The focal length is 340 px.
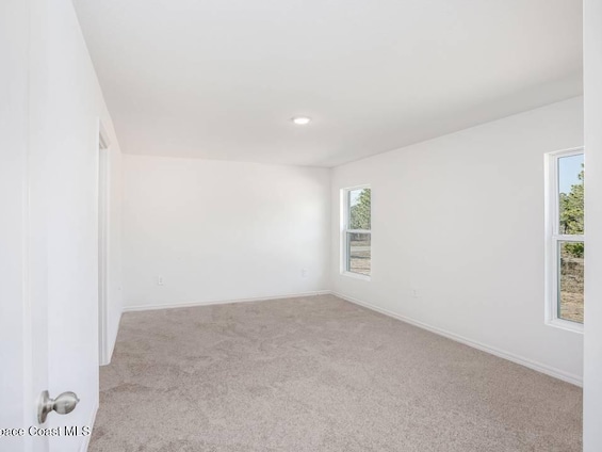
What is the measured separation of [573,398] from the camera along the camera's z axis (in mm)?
2561

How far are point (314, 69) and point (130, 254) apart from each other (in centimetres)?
394

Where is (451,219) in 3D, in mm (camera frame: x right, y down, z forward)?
(1688, -79, 3891)

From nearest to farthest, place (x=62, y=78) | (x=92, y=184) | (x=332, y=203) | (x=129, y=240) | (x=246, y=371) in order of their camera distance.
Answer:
(x=62, y=78) → (x=92, y=184) → (x=246, y=371) → (x=129, y=240) → (x=332, y=203)

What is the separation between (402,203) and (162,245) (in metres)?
3.52

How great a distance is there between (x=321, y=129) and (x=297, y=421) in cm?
274

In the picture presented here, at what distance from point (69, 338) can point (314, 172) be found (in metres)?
4.99

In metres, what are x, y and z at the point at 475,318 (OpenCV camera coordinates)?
(1.81, 0.96, 3.60)

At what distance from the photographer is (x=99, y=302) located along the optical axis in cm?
292

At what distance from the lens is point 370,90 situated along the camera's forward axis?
258 centimetres

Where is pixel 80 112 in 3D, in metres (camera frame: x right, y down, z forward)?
(-1.20, -0.62, 1.78)

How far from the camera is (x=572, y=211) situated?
2970 millimetres

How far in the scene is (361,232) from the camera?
553 cm

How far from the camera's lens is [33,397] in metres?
0.58

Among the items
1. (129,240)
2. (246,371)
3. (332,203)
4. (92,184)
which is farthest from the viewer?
(332,203)

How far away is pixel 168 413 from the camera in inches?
87.8

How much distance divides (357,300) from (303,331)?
1.64 meters

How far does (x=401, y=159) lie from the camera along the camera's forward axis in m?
4.58

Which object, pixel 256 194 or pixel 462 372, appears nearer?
pixel 462 372

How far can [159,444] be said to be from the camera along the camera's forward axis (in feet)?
6.29

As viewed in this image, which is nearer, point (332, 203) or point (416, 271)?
point (416, 271)

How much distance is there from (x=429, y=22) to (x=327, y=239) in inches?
184

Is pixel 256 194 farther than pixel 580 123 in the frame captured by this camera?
Yes
